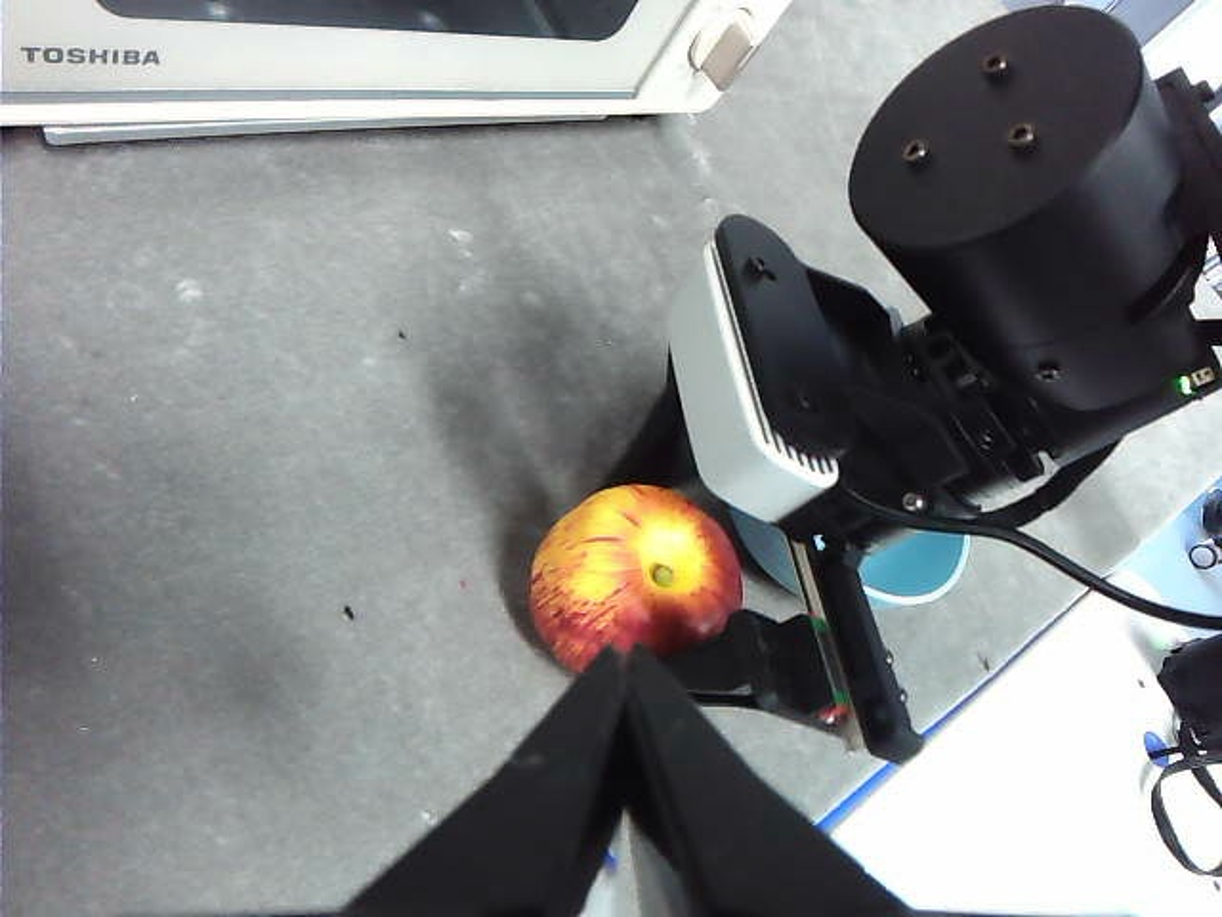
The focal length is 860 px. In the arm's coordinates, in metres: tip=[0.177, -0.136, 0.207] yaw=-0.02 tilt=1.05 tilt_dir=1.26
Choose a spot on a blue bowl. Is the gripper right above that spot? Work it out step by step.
Blue bowl: at (913, 572)
Spot straight below the gripper: (349, 893)
Gap right in the picture ≈ 0.215 m
Gap up in the picture ≈ 0.138 m
Picture right, in the arm's axes = (cos(yaw), sin(yaw)) = (cos(-0.02), sin(-0.02)) = (1.000, -0.020)
Picture up, in the arm's axes = (-sin(yaw), cos(yaw)) = (0.020, 1.000)
Move = gap right × picture right + gap up × picture up = 0.215 × (1.000, -0.020) + 0.138 × (0.020, 1.000) = (0.218, 0.134) m
New position = tip + move = (0.177, -0.136) + (0.218, 0.134) = (0.395, -0.002) m
Length of the move = √(0.218² + 0.134²) = 0.256 m
Lined up (within 0.02 m)? 0.256 ≥ 0.02, so no
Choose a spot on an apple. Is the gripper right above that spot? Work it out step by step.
Apple: at (634, 568)
Spot straight below the gripper: (349, 893)
Gap right in the picture ≈ 0.062 m
Gap up in the picture ≈ 0.090 m
Picture right, in the arm's axes = (cos(yaw), sin(yaw)) = (cos(-0.02), sin(-0.02)) = (1.000, -0.020)
Picture up, in the arm's axes = (-sin(yaw), cos(yaw)) = (0.020, 1.000)
Move = gap right × picture right + gap up × picture up = 0.062 × (1.000, -0.020) + 0.090 × (0.020, 1.000) = (0.064, 0.089) m
New position = tip + move = (0.177, -0.136) + (0.064, 0.089) = (0.241, -0.047) m
Length of the move = √(0.064² + 0.089²) = 0.110 m
Lined up (within 0.02 m)? 0.110 ≥ 0.02, so no
